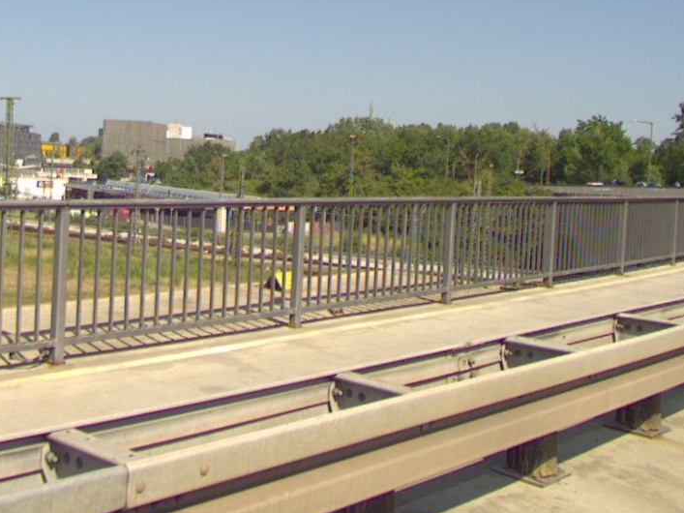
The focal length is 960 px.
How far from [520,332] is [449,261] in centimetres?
144

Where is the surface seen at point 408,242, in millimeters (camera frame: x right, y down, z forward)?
(561, -127, 8878)

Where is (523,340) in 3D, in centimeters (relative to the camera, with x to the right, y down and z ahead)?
(137, 61, 807)

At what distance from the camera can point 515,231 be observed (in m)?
10.6

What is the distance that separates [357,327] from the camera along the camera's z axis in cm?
785

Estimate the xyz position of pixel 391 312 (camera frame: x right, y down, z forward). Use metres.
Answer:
(0.40, 0.46, 8.81)

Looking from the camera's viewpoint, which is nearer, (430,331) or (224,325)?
(224,325)

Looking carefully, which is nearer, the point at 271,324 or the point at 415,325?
the point at 271,324

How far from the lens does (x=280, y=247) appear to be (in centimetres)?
746

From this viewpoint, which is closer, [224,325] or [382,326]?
[224,325]

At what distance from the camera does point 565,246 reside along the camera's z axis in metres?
11.8

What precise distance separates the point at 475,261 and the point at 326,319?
2.39m

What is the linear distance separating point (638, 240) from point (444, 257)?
5310 millimetres

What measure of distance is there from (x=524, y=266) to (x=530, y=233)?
0.39 m

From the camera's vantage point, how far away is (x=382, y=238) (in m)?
8.58

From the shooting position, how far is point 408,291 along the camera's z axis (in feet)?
33.5

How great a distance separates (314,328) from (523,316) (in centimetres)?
234

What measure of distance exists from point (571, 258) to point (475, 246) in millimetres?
2366

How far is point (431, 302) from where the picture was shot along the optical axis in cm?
959

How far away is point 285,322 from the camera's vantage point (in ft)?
25.6

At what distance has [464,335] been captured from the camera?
796 centimetres
